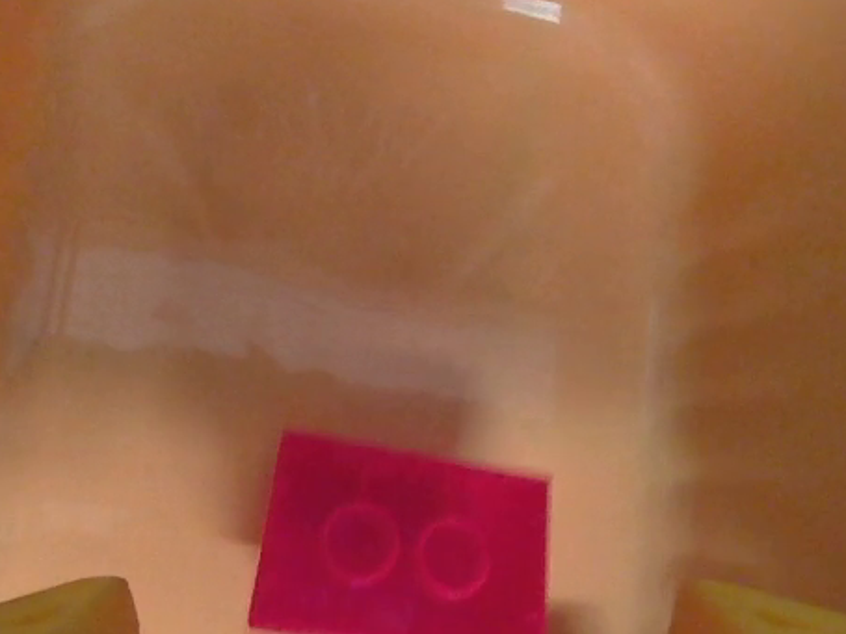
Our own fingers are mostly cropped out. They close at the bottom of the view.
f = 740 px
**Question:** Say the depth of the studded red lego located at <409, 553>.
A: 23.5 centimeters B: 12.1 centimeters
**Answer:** B

